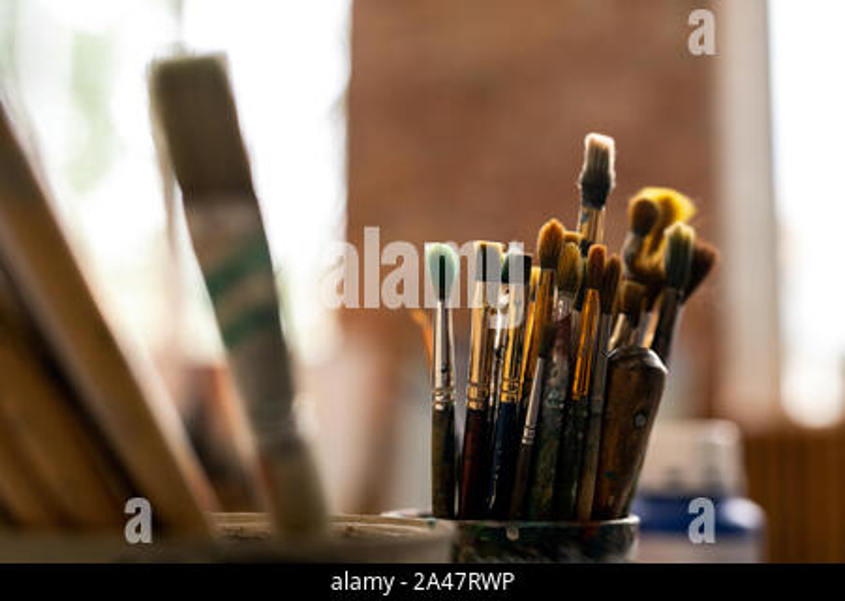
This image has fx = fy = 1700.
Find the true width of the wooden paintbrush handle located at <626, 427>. 22 mm
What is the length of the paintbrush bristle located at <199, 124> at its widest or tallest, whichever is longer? 49 mm
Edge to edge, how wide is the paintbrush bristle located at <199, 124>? 27 mm
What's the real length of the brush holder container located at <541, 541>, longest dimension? 112 mm
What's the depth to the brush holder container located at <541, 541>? 765 mm
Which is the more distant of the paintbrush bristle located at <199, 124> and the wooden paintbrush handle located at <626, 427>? the wooden paintbrush handle
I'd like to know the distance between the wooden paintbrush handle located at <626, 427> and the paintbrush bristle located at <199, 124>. 305 mm
